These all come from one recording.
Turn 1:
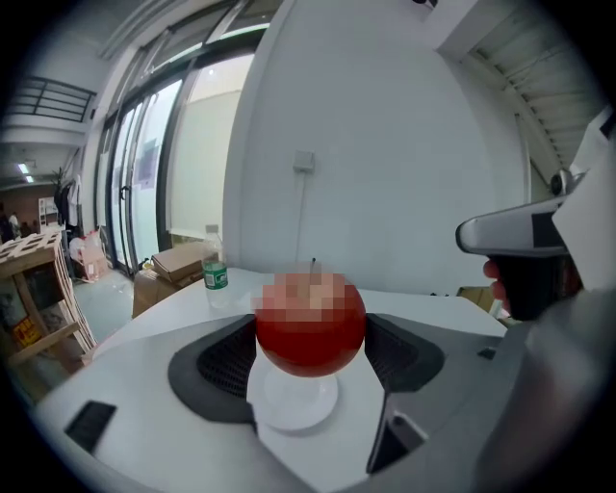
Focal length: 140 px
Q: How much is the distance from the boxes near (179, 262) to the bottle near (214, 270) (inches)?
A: 12.7 inches
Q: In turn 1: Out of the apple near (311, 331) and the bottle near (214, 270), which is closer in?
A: the apple
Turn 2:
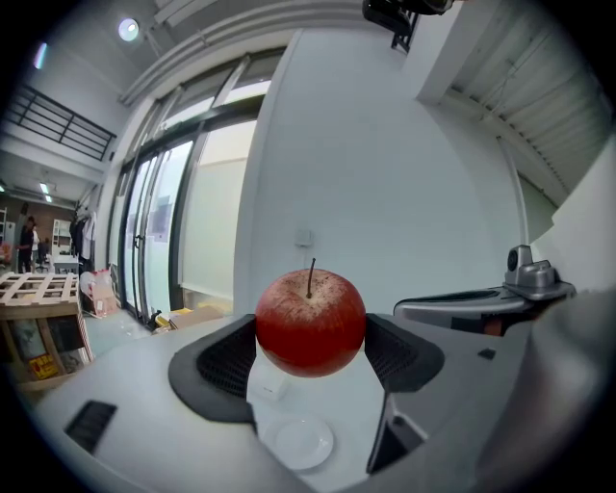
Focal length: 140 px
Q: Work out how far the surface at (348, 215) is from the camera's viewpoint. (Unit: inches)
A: 27.2 inches
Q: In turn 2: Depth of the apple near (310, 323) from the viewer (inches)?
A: 3.5 inches
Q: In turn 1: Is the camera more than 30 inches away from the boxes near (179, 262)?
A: no
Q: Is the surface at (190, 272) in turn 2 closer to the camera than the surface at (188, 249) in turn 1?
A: no
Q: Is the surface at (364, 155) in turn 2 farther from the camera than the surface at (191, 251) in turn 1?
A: yes
